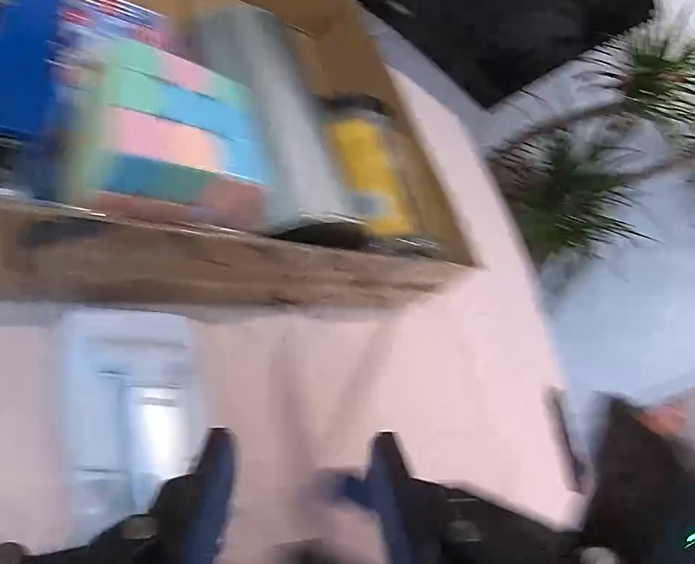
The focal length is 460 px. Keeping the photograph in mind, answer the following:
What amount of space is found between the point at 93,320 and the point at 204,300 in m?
0.06

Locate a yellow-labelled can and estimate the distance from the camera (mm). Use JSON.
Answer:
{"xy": [369, 166], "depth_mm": 265}

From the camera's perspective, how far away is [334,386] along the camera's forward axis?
28.2 cm

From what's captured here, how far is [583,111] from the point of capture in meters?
1.21

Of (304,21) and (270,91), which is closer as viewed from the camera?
(270,91)

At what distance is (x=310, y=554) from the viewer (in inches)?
8.20

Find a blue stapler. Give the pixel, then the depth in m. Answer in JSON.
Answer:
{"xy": [3, 85], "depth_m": 0.109}

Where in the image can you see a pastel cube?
(158, 142)

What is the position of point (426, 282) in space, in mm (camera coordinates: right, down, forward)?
(57, 0, 321)

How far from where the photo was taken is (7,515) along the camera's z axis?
112mm

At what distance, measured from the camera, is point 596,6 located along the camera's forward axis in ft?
2.87

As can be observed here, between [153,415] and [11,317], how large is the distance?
0.08 metres

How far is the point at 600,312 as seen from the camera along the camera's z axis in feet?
5.03

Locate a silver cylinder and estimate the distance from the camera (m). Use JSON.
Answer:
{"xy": [269, 107], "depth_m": 0.208}

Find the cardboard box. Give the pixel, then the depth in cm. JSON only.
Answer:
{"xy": [121, 262], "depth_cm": 15.5}

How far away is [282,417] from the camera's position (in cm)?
24.0

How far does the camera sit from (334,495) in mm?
242

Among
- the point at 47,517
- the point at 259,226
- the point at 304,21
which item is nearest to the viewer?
the point at 47,517

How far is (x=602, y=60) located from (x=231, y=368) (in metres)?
1.40

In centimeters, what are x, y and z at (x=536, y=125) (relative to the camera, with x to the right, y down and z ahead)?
(62.9, -51.8, 134.7)

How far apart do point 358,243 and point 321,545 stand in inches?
6.52

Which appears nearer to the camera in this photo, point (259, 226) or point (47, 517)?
point (47, 517)
